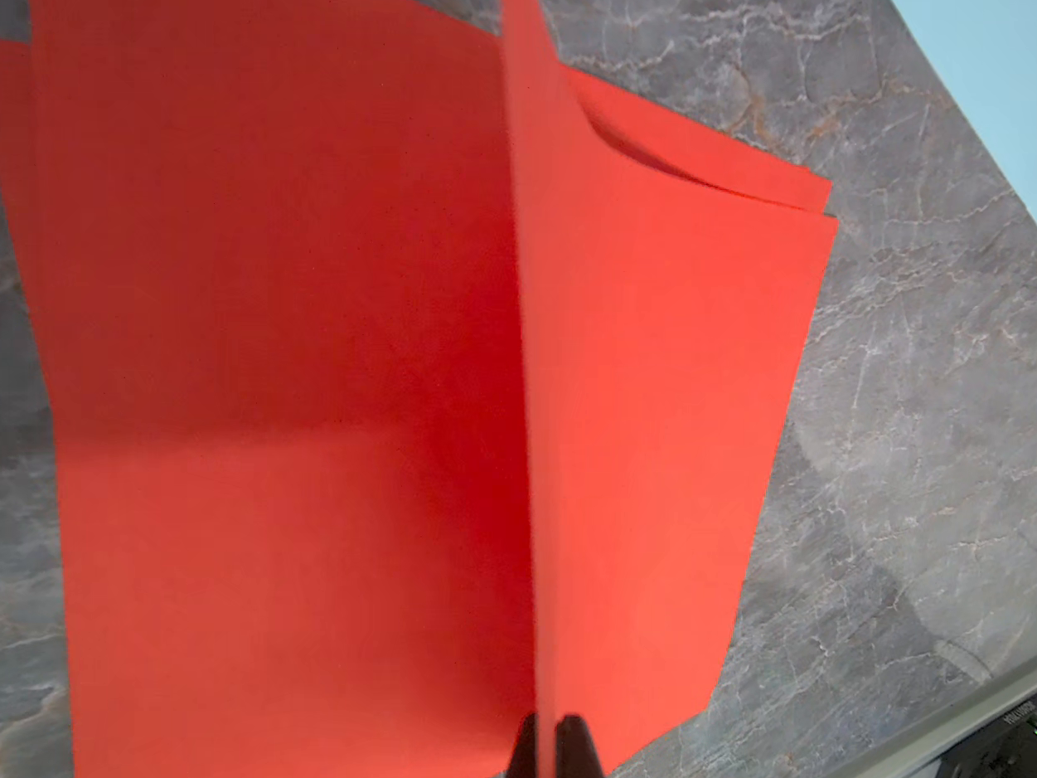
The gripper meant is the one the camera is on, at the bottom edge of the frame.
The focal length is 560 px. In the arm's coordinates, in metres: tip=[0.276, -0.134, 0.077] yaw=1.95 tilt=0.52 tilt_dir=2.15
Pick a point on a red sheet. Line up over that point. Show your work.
Red sheet: pixel (275, 236)
Spot straight below the gripper: (423, 548)
Error right in the image ≈ -0.024 m
Error up in the image ≈ 0.075 m
Image right, in the arm's axes = (cos(yaw), sin(yaw)) = (cos(1.95), sin(1.95)) = (-0.370, 0.929)
Image up, in the arm's axes = (-sin(yaw), cos(yaw)) = (-0.929, -0.370)
Move = error right × image right + error up × image up = -0.024 × (-0.370, 0.929) + 0.075 × (-0.929, -0.370) = (-0.061, -0.050) m
Goal = tip + move = (0.276, -0.134) + (-0.061, -0.050) = (0.215, -0.184) m
Distance to move = √((-0.061)² + (-0.050)²) = 0.079 m
Lined up before the move (within 0.02 m)? 0.079 ≥ 0.02, so no
